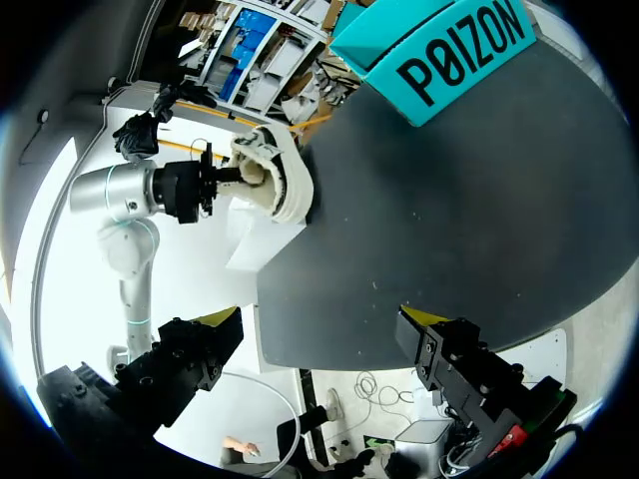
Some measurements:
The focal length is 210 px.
Query: What distance is there between pixel column 273, row 223 and pixel column 298, row 239?
(A) 1 in
(B) 2 in
(C) 4 in
Result: C
Query: Judging by depth only, is pixel column 431, row 247 nearer to the viewer than pixel column 298, row 239?
(A) No
(B) Yes
Result: B
Query: Would you say pixel column 185, row 179 sits under 4 in away from the camera?
(A) Yes
(B) No
Result: B
